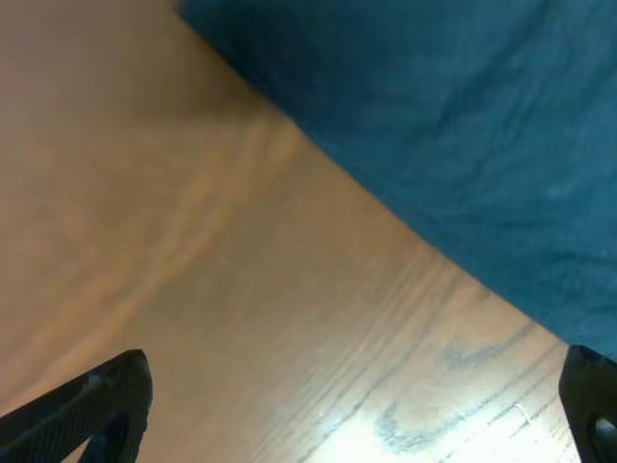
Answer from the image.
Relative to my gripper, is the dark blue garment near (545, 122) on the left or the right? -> I'd say right.
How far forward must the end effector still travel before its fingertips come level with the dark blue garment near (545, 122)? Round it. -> 0.22 m ahead.
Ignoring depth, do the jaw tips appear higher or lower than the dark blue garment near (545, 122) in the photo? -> The jaw tips are lower in the photo.
